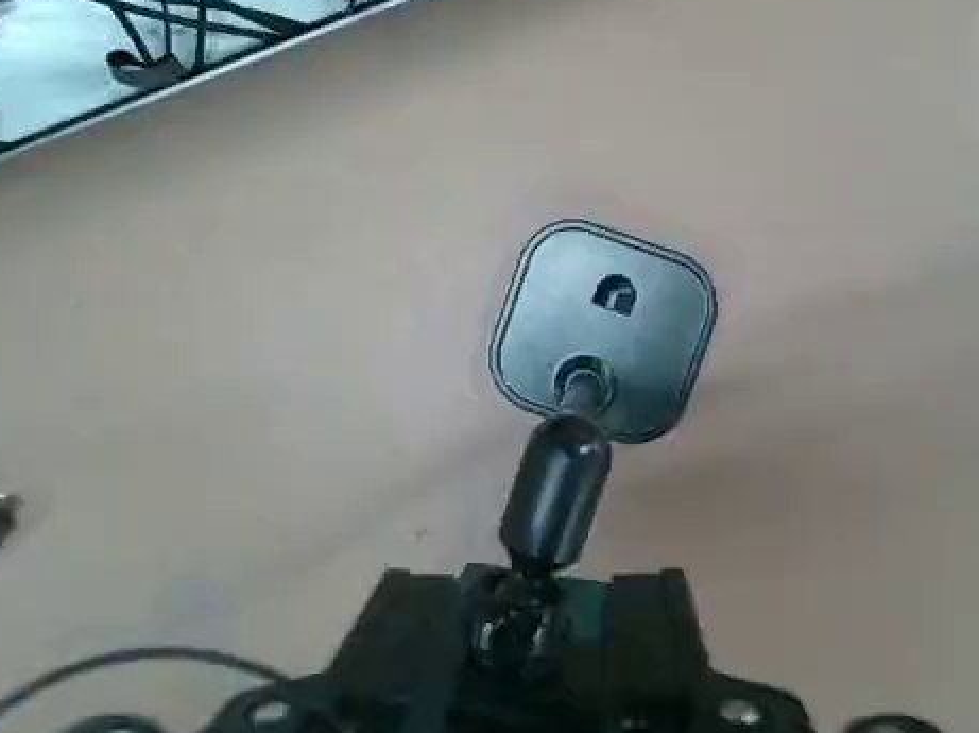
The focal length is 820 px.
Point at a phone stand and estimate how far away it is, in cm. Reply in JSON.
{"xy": [606, 324], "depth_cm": 50.2}
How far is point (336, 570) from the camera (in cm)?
52.1
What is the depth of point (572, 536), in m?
0.202
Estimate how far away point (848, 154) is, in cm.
51.7
